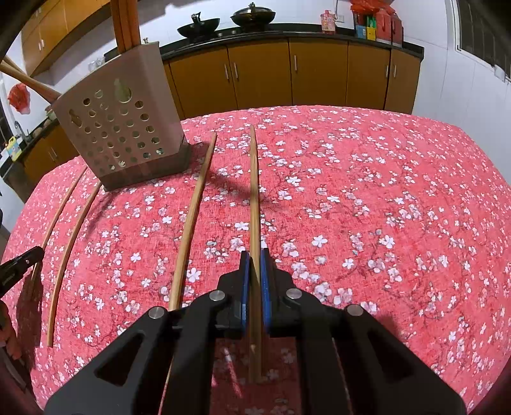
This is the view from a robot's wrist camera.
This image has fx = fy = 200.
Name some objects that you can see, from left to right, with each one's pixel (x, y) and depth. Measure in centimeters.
1. brown wooden cabinet: [203, 81], 103.7 cm
2. brown wooden cabinet: [261, 71], 102.0 cm
3. brown wooden cabinet: [319, 69], 101.3 cm
4. brown wooden cabinet: [368, 66], 95.0 cm

